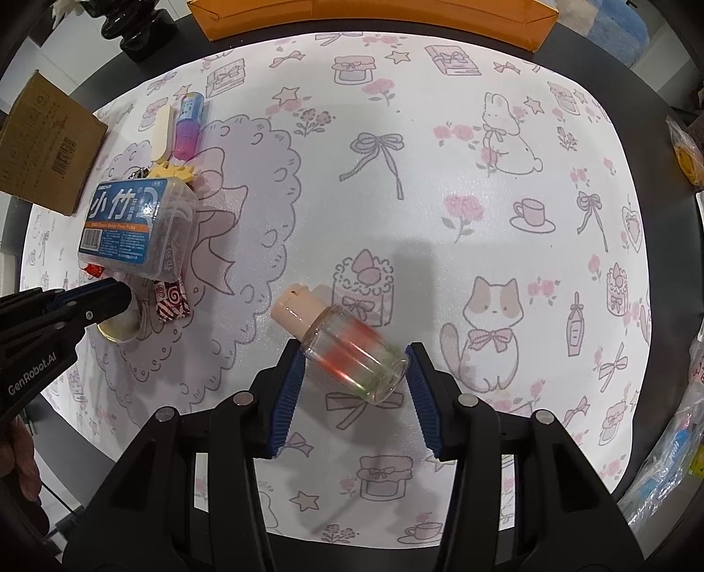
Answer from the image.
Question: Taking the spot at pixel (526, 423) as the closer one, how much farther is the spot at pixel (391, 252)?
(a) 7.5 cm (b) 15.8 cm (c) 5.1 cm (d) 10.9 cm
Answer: (a) 7.5 cm

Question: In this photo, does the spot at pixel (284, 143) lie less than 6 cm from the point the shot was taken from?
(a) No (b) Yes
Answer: (a) No

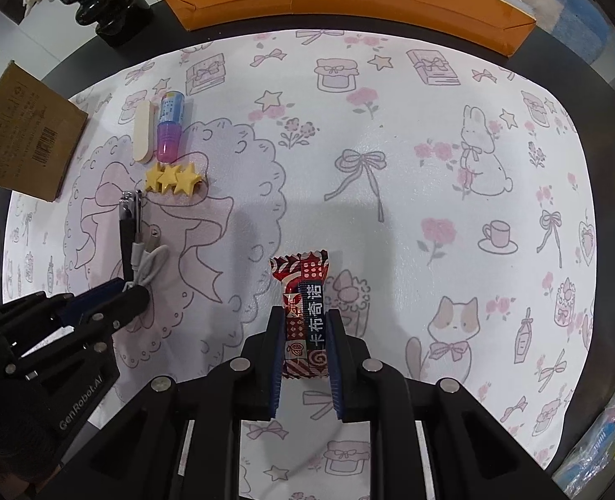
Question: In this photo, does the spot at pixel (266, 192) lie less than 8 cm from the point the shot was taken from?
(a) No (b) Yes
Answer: (a) No

